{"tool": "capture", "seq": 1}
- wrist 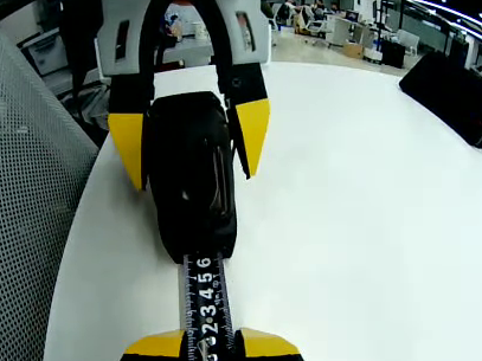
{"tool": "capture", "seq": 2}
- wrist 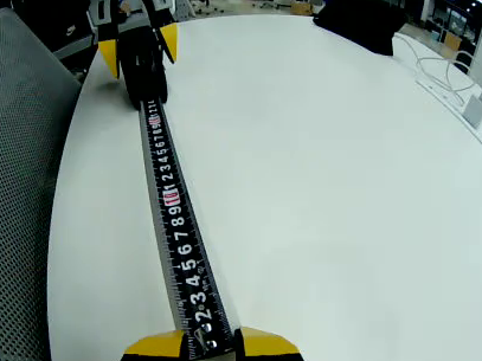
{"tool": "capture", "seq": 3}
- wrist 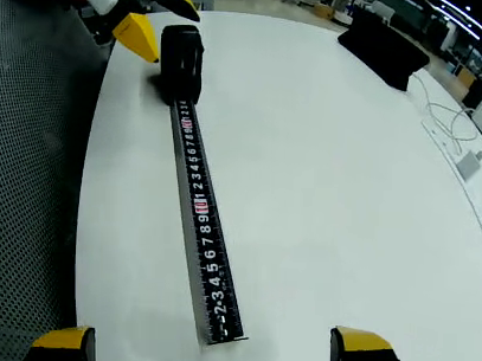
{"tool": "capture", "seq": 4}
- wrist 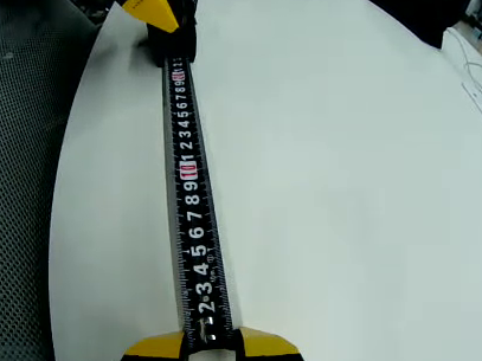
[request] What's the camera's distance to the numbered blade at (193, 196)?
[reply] 14.0 cm or so.
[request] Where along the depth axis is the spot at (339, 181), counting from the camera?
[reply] Looks like 17.1 cm.
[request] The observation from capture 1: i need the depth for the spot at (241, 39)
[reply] 12.8 cm or so.
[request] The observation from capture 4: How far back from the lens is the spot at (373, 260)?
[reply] I'd estimate 14.5 cm.
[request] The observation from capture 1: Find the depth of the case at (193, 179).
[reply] The depth is 12.1 cm.
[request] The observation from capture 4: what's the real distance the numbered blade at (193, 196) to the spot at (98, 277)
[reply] Best guess: 7.7 cm.
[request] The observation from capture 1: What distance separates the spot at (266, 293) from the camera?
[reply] It's 13.6 cm away.
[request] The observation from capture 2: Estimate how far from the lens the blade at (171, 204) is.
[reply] The camera is 16.5 cm from the blade at (171, 204).
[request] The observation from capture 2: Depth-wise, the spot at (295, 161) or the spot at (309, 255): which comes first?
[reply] Closer: the spot at (309, 255)
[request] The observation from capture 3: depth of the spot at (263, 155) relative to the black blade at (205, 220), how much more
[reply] About 6.9 cm.
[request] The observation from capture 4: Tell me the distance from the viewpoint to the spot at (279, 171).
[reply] 17.0 cm.
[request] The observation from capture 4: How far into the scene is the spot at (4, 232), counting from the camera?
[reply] 11.0 cm, roughly.
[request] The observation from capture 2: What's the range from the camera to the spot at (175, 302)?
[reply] About 12.0 cm.
